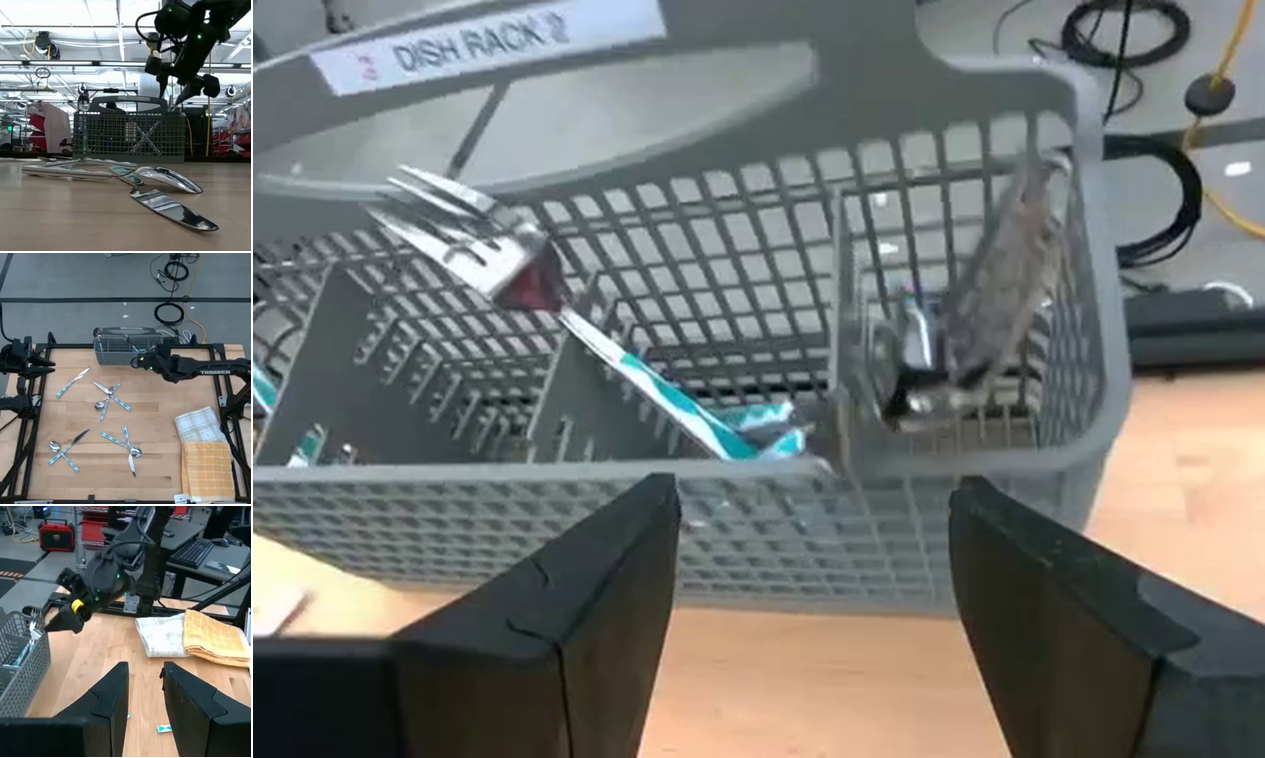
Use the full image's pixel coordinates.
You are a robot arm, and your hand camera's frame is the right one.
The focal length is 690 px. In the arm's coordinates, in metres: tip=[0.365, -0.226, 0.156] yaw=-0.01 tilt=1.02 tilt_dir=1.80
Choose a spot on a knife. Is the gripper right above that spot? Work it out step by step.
Knife: at (1013, 266)
Spot straight below the gripper: (950, 697)
Gap right in the picture ≈ 0.043 m
Gap up in the picture ≈ 0.074 m
Picture right, in the arm's axes = (cos(yaw), sin(yaw)) = (cos(-0.01), sin(-0.01)) = (1.000, -0.010)
Picture up, in the arm's axes = (-sin(yaw), cos(yaw)) = (0.010, 1.000)
Move = gap right * picture right + gap up * picture up = 0.043 * (1.000, -0.010) + 0.074 * (0.010, 1.000) = (0.044, 0.074) m
New position = tip + move = (0.365, -0.226) + (0.044, 0.074) = (0.409, -0.152) m
Length of the move = sqrt(0.044^2 + 0.074^2) = 0.086 m
Lined up (within 0.02 m)? 0.086 >= 0.02, so no
